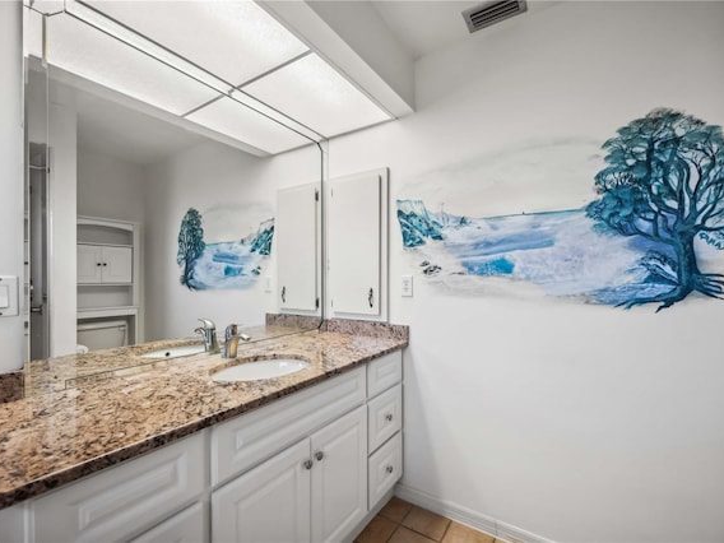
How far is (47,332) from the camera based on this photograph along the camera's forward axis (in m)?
1.11

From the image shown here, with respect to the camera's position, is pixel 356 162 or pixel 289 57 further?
pixel 356 162

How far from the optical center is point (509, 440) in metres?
1.66

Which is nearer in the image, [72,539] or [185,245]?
[72,539]

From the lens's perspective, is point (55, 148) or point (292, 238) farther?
point (292, 238)

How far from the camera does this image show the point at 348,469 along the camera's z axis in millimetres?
1480

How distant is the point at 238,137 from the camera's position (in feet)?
6.31

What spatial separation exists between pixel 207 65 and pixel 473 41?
1342 mm

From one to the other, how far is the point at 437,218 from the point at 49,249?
164 cm

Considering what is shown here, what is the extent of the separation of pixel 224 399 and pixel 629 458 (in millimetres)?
1635

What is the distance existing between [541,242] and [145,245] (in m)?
1.73

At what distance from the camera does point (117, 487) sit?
2.49 ft

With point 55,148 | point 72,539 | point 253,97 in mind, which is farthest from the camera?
point 253,97

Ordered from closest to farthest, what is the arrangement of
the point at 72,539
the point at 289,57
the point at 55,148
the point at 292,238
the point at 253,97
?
1. the point at 72,539
2. the point at 55,148
3. the point at 289,57
4. the point at 253,97
5. the point at 292,238

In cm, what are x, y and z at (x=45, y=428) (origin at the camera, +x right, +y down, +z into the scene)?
(-78, 39, 82)

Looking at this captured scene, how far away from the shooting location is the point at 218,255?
1.74 m

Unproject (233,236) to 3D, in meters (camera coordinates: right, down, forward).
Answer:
(-0.70, -0.19, 1.83)

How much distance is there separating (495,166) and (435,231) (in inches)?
17.1

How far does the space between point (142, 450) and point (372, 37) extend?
180 centimetres

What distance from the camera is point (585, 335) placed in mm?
1487

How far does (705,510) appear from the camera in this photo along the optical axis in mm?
1287

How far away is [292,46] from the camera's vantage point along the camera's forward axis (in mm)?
1469

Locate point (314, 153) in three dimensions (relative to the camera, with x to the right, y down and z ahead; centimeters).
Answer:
(-32, -80, 227)
